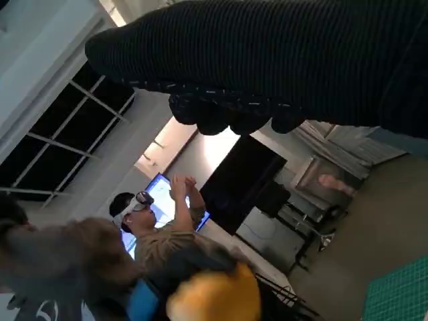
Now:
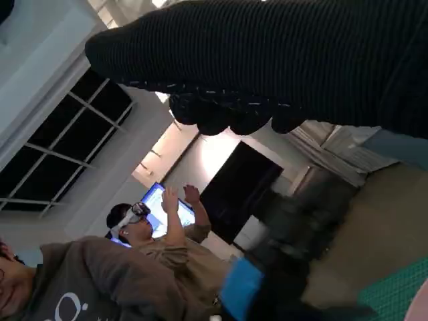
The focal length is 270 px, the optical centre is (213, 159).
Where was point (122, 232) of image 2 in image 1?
[126, 220]
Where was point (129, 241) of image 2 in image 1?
[132, 230]
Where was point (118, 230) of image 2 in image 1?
[121, 218]
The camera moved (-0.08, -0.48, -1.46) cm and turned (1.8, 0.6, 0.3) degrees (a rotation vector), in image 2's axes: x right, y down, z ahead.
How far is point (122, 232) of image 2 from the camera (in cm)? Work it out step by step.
In image 1: (126, 220)
Lens distortion: small
With the camera's turn undone = (126, 220) rotated by (-1.8, -0.6, -0.3) degrees = (123, 230)
Disparity in y = 230 - 232 = -2 px, too small to triangulate
Depth by eye ≈ 122.2 cm
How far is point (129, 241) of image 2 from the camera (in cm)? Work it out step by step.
In image 1: (132, 230)
Lens distortion: small
With the camera's turn undone = (132, 230) rotated by (-1.8, -0.6, -0.3) degrees = (129, 240)
Disparity in y = 240 - 241 = -1 px, too small to triangulate
Depth by eye ≈ 119.2 cm
